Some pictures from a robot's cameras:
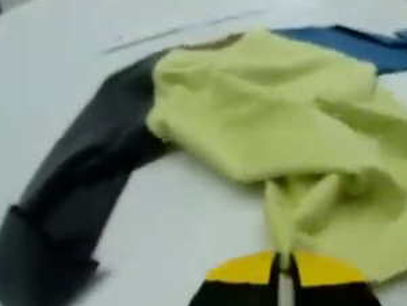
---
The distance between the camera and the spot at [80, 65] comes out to 15.0 inches.
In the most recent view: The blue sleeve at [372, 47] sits 14.1 inches from the camera.
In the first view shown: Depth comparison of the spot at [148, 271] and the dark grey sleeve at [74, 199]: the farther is the dark grey sleeve at [74, 199].
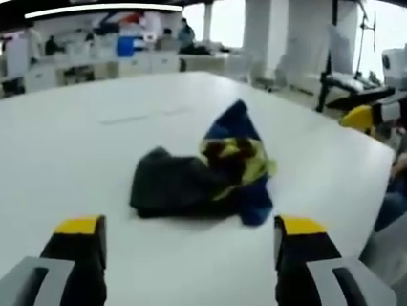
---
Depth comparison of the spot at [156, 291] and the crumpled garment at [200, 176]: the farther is the crumpled garment at [200, 176].
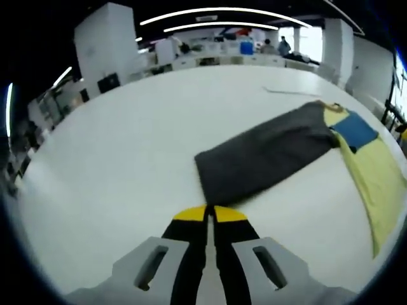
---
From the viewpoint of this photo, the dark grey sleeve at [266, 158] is 6.5 inches away.
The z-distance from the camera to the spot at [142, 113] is 13.1 inches.
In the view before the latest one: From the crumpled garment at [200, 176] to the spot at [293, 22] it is 210.4 inches.
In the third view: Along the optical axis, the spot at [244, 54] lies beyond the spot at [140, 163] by 60.4 inches.
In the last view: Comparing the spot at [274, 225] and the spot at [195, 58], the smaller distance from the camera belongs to the spot at [274, 225].
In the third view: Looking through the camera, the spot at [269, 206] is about 5.0 inches away.
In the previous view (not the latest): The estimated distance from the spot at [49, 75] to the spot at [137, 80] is 60.4 inches.
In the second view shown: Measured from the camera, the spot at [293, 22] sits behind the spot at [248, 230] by 144.0 inches.
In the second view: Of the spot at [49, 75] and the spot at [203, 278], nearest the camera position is the spot at [203, 278].
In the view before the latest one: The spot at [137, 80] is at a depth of 36.9 inches.
